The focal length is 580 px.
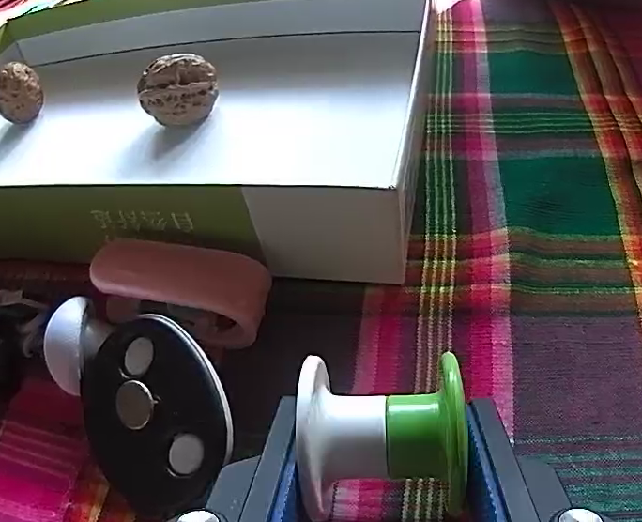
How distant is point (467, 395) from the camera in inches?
5.20

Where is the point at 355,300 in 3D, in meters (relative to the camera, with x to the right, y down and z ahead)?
(0.009, 0.011, 0.157)

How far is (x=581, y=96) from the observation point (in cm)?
20.4

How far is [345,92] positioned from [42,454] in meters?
0.167

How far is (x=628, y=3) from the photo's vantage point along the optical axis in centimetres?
23.9

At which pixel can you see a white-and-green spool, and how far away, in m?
(379, 434), 0.105 m

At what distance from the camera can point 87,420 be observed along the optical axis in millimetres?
130

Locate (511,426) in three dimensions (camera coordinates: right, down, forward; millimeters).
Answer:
(44, 39, 125)

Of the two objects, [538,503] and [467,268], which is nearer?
[538,503]

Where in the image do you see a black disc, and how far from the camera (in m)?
(156, 410), 0.123 m

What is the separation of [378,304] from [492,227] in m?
0.043

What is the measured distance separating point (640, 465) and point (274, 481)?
0.276ft

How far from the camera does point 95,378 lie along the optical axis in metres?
0.131

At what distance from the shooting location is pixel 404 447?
0.340ft

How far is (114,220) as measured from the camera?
0.158 m

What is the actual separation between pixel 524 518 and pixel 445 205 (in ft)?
0.378

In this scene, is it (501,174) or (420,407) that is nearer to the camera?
(420,407)

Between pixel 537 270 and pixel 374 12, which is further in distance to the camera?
pixel 374 12

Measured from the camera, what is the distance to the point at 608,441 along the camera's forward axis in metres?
0.117
